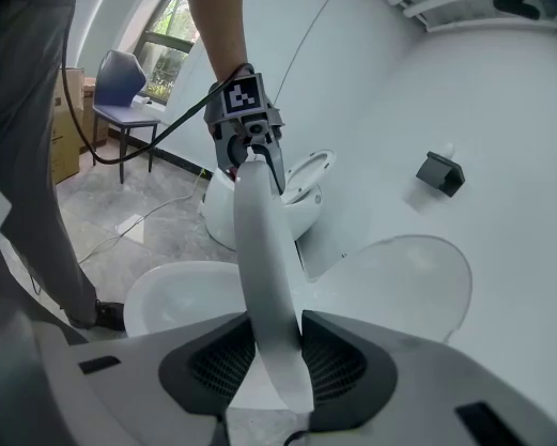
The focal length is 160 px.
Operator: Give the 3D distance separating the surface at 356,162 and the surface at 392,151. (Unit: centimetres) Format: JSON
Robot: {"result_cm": 31.0}
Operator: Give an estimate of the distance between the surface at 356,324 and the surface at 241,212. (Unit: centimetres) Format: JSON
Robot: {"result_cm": 9.8}
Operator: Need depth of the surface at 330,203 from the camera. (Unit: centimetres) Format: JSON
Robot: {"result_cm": 122.1}
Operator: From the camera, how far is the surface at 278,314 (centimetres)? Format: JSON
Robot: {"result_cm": 9.5}
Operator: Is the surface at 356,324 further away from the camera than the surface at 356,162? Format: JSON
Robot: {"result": false}
